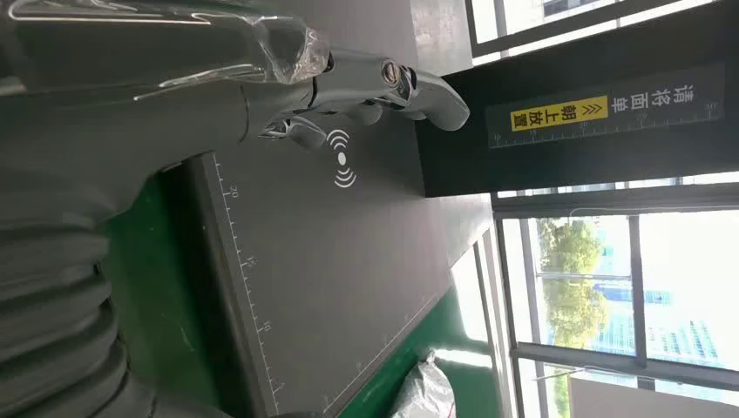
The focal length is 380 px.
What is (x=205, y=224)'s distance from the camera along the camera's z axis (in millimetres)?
199

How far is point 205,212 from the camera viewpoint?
199mm

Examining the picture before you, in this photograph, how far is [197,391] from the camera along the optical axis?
0.710 feet
